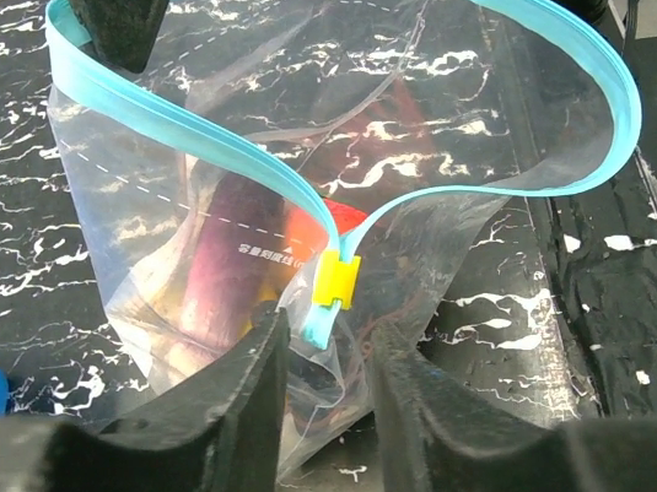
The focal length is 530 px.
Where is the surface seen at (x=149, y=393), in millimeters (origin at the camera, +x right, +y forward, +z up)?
(-122, 359, -101)

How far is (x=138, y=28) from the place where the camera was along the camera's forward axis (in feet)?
0.474

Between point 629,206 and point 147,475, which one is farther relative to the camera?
point 629,206

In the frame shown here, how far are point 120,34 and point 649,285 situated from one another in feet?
1.051

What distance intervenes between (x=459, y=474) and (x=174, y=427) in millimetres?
44

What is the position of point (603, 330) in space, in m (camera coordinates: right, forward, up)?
(0.166, 0.315, -0.051)

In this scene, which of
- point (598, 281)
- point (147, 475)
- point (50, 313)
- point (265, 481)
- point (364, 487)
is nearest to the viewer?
point (147, 475)

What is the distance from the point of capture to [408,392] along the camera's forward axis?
0.092 m

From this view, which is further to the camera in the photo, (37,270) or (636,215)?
(37,270)

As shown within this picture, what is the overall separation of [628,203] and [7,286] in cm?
47.8

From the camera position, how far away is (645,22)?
424 mm

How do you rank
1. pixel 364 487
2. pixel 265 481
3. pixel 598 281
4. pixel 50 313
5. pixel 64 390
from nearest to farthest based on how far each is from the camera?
pixel 265 481
pixel 364 487
pixel 598 281
pixel 64 390
pixel 50 313

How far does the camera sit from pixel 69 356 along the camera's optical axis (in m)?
0.389

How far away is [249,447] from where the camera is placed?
0.091m

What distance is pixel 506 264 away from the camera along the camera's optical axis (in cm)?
34.9

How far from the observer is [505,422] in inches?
3.00

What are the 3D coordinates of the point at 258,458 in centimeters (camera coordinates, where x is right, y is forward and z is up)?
(-1.3, 9.9, -4.0)

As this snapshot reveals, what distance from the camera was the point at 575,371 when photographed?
307 millimetres

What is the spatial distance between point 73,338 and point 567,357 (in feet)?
1.133

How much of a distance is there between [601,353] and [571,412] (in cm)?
4.1

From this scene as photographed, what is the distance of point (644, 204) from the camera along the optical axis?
1.147ft

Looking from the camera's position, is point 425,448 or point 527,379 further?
point 527,379

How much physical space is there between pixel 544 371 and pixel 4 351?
38.9cm
